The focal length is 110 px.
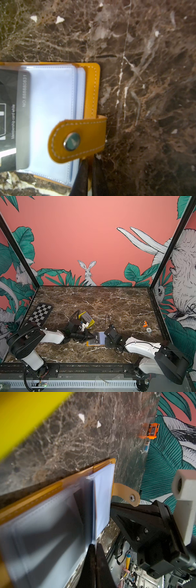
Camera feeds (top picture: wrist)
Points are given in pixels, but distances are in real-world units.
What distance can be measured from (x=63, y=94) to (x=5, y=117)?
5.2cm

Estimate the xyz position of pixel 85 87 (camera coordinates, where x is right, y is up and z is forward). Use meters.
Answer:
(-0.010, 0.008, 0.089)

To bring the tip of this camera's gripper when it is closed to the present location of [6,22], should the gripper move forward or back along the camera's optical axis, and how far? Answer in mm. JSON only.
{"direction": "forward", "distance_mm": 19}

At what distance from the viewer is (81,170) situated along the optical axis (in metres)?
0.073

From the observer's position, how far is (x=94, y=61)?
96 mm

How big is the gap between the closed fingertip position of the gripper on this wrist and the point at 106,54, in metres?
0.088

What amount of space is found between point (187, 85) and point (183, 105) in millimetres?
13

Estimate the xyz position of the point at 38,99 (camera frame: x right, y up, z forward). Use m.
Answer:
(-0.052, -0.002, 0.092)

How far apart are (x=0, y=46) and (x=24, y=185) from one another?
0.144 metres

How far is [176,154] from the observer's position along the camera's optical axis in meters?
0.086

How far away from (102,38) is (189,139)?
0.098 m

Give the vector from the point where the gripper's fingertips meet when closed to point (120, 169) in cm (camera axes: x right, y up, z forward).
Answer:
(2.7, -0.3, 0.0)

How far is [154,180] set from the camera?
88mm

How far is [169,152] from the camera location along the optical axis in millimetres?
87

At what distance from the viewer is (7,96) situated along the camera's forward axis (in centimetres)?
8.5

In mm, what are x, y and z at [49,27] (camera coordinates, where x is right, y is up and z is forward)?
(-47, 62, 103)

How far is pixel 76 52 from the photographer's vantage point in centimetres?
9.8

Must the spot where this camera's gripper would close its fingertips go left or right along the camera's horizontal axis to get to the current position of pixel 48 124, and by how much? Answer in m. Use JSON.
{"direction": "left", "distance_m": 0.034}

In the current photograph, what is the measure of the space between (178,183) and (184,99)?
0.194ft

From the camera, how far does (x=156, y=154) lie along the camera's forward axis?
0.088 meters

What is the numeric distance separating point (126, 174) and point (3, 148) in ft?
0.348

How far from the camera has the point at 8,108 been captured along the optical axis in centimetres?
8.6
